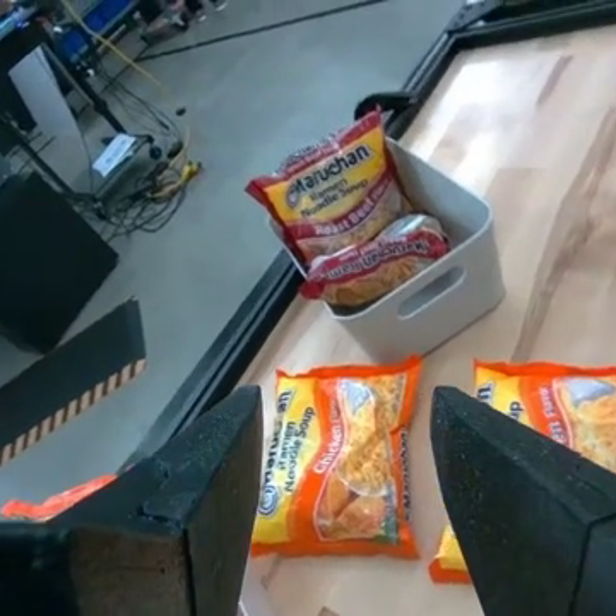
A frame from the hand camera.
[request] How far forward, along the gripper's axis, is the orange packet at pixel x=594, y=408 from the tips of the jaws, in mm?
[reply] The orange packet at pixel x=594, y=408 is 178 mm ahead.
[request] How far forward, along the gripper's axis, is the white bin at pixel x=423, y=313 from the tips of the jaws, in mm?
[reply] The white bin at pixel x=423, y=313 is 284 mm ahead.
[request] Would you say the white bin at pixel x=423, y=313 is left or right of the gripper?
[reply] Going by the photo, right.
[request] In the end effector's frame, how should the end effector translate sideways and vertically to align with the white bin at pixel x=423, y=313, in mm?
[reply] Aligning the claw with the white bin at pixel x=423, y=313 in the gripper's frame takes 81 mm to the right and 83 mm down.
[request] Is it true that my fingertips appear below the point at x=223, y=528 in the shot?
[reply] No.
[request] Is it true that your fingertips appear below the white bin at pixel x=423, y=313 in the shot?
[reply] Yes.
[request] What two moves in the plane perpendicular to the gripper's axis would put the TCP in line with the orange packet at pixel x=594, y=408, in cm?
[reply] It's 15.7 cm to the right and 10.1 cm down.
